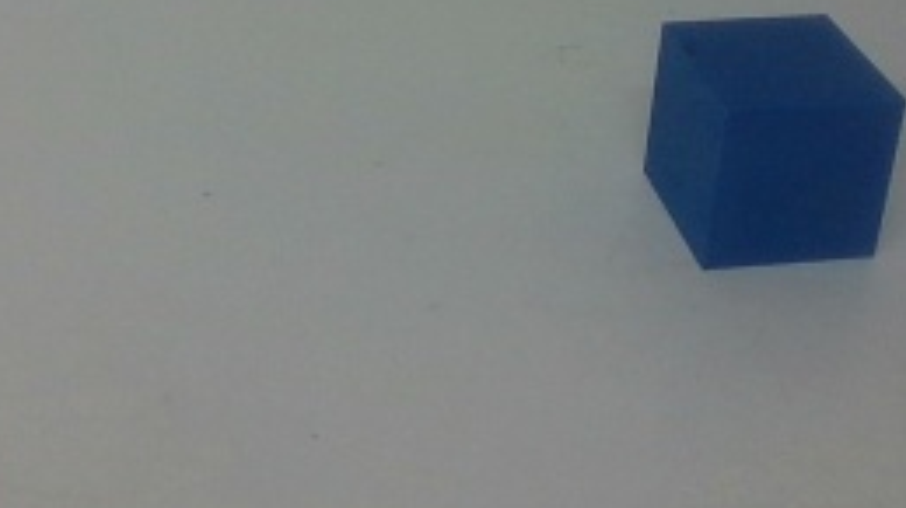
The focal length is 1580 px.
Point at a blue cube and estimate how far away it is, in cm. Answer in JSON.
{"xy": [774, 138], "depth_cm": 42.2}
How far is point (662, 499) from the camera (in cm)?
36.7
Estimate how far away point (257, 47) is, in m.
0.561
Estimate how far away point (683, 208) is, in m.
0.456
